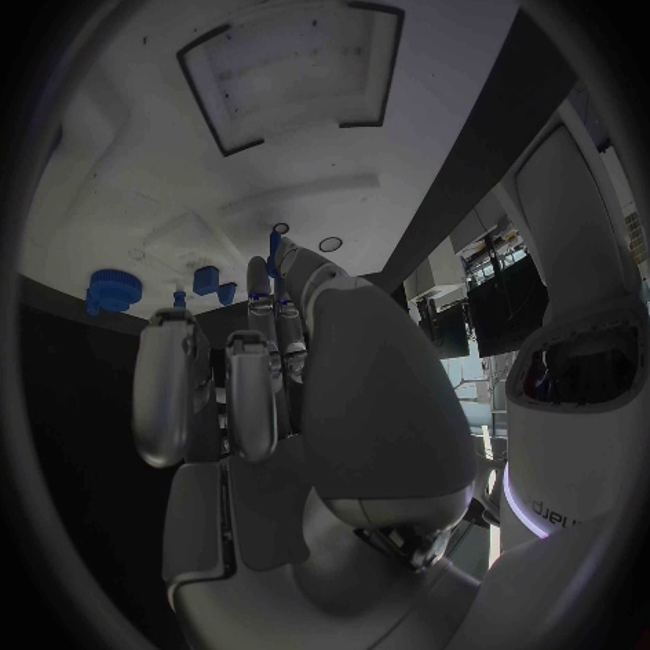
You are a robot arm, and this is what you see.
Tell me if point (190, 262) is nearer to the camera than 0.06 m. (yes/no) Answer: no
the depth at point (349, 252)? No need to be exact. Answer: It's 0.19 m away.
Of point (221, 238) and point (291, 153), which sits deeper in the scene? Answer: Farther: point (221, 238)
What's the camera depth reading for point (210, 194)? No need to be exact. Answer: Looks like 0.09 m.
